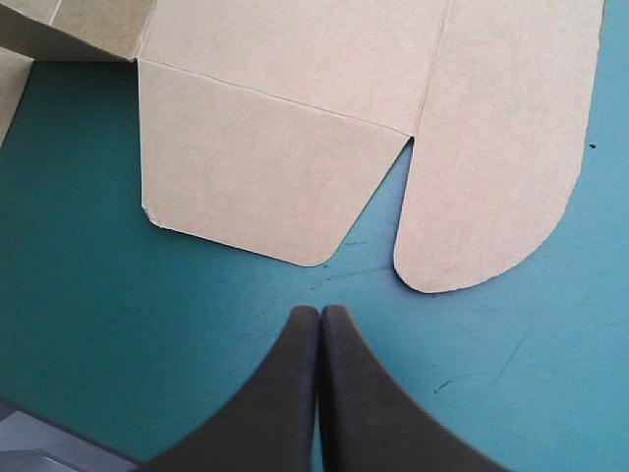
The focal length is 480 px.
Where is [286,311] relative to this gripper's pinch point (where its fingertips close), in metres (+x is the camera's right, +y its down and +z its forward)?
(-0.018, 0.027, 0.171)

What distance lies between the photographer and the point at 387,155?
296mm

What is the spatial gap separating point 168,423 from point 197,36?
0.235 metres

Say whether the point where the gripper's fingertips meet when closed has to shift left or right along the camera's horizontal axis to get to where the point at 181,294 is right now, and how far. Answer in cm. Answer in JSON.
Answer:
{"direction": "left", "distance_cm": 8.3}

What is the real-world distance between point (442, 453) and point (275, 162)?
0.246 meters

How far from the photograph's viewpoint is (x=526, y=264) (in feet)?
0.949

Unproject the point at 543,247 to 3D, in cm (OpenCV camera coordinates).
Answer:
(13.6, 2.0, 29.0)

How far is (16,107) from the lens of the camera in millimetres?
330

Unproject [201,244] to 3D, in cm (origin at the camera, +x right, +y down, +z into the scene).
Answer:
(-7.0, 2.0, 30.5)

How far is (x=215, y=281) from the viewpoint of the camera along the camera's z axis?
0.984 ft

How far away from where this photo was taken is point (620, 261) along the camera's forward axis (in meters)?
0.286

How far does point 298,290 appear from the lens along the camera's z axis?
0.295m

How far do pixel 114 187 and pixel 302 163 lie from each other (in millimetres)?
125

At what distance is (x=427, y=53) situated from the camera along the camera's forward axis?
1.005 ft

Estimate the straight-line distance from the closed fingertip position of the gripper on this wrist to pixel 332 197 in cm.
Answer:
17.9

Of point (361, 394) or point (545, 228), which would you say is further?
point (545, 228)

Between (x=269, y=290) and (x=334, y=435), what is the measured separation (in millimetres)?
223

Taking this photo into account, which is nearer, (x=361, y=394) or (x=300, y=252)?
(x=361, y=394)

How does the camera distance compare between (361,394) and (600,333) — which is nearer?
(361,394)

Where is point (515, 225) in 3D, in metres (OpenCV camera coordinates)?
(0.121, 0.008, 0.292)

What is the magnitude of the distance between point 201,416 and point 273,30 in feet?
0.779

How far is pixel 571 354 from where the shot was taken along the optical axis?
277 mm

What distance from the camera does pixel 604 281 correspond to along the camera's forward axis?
0.932 feet

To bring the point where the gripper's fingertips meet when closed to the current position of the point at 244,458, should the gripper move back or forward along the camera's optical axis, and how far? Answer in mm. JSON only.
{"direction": "back", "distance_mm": 61}

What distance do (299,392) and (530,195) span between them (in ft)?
0.846
